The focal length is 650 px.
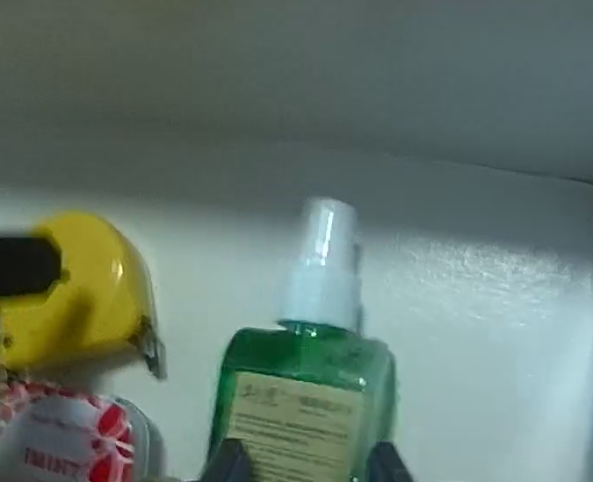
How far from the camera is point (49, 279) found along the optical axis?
167 millimetres

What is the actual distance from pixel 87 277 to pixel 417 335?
0.104 metres

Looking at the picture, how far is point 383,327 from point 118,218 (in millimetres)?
100

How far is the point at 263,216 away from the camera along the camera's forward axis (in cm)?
21.4

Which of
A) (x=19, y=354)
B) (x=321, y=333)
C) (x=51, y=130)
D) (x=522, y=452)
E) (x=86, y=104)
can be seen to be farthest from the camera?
(x=51, y=130)

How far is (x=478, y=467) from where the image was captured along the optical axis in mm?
177

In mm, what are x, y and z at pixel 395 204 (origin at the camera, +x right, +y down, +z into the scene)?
(31, -12, 206)

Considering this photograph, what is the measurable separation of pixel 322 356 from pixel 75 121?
150 mm

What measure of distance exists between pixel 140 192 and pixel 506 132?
0.407 feet

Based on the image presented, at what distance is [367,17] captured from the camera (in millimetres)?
143

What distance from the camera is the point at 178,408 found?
20.1cm

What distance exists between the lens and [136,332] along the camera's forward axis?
0.646 ft

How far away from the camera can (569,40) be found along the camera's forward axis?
5.15 inches

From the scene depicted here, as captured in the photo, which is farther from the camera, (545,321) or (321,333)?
(545,321)

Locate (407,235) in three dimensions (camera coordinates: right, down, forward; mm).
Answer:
(34, -2, 202)

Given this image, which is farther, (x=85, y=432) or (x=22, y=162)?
(x=22, y=162)

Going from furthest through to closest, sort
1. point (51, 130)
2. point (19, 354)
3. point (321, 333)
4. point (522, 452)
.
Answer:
point (51, 130)
point (19, 354)
point (522, 452)
point (321, 333)

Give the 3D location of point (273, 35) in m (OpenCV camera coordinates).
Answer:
(-0.006, -0.051, 0.159)

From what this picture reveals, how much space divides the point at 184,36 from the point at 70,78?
56mm

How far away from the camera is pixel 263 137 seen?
0.220 metres

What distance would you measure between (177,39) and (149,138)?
6.8 cm

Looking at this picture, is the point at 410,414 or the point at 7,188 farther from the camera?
the point at 7,188

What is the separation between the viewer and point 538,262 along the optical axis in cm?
19.1
